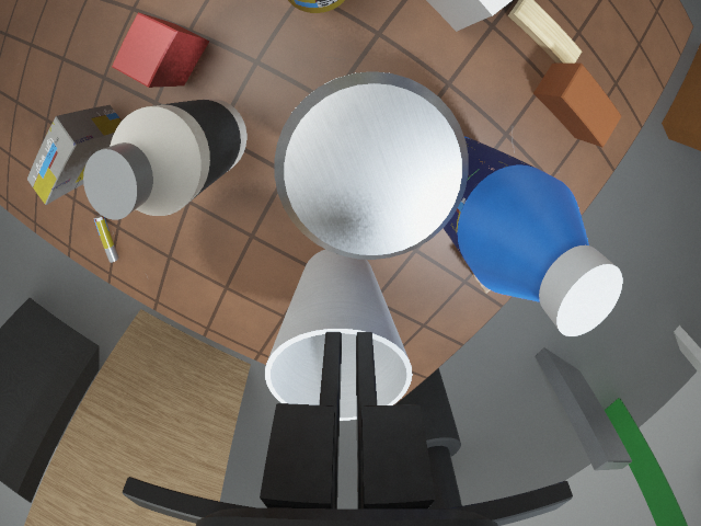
**Question:** What depth would a depth sensor at the camera report for the cup at 336,308 (centimetres)?
**Answer:** From the look of it, the cup at 336,308 is 16.5 centimetres from the camera.

**Question:** Is the separation between the block at 159,53 and the camera under 5 centimetres?
**Answer:** nope

**Question:** Need depth of the can at 371,166 from the camera. (in centimetres)
**Answer:** The distance between the lens and the can at 371,166 is 9.6 centimetres.

